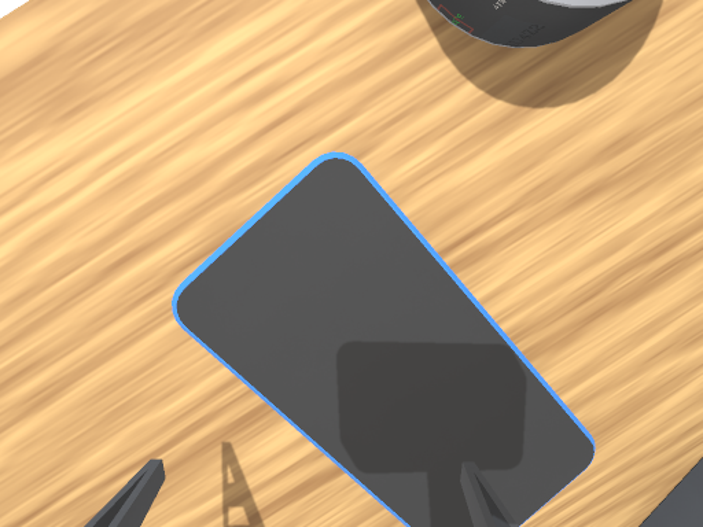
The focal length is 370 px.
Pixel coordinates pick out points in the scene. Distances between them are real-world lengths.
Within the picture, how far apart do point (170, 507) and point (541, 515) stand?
5.96 inches

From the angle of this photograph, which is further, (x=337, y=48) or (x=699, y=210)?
(x=699, y=210)

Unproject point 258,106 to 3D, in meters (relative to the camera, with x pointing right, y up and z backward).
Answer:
(-0.029, 0.049, -0.114)

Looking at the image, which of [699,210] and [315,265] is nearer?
[315,265]

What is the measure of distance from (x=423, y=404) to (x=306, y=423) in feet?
0.14

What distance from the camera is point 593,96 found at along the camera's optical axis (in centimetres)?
12.7

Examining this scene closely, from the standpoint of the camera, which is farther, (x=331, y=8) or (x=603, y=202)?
(x=603, y=202)

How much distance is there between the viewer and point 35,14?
10.3 centimetres

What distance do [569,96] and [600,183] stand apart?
0.03 meters

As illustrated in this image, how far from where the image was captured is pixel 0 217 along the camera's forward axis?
0.11 meters

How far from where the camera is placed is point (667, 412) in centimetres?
15.7

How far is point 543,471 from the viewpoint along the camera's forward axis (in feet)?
0.47

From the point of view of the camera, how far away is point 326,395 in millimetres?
126

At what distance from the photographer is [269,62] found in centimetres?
11.3

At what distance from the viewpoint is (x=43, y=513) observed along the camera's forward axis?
0.427 ft

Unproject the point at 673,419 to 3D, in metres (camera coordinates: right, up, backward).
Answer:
(0.138, -0.067, -0.158)

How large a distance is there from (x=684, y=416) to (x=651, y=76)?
0.460 feet
